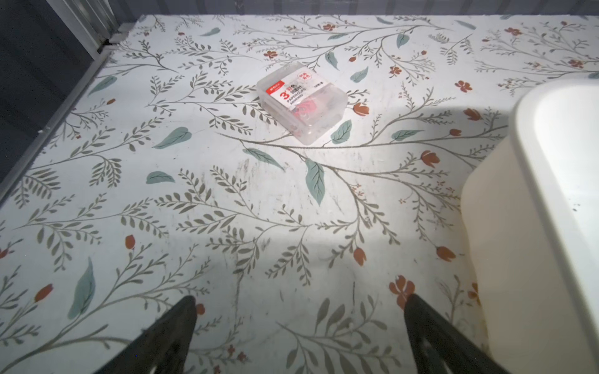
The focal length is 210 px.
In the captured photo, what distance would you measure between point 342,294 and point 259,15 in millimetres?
337

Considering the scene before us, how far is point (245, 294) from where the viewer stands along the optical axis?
0.127 metres

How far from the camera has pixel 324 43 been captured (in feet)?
0.845

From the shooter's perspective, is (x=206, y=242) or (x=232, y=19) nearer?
(x=206, y=242)

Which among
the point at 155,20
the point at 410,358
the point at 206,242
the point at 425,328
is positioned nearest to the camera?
the point at 425,328

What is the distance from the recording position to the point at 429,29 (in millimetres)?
273

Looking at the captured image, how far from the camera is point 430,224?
147 mm

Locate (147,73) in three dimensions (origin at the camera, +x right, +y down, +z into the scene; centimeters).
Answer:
(-16.6, -11.6, 22.9)

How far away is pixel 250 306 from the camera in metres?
0.124

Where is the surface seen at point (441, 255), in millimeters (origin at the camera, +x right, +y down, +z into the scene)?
(93, 42, 137)

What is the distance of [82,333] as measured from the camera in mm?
117

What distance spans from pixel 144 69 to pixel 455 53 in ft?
1.170

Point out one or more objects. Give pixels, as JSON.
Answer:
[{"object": "clear paper-clip case", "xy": [301, 102]}]

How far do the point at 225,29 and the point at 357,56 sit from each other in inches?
6.81

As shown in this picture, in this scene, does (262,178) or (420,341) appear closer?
(420,341)

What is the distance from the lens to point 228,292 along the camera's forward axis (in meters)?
0.127

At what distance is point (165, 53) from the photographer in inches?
9.69

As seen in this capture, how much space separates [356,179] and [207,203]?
0.373 ft
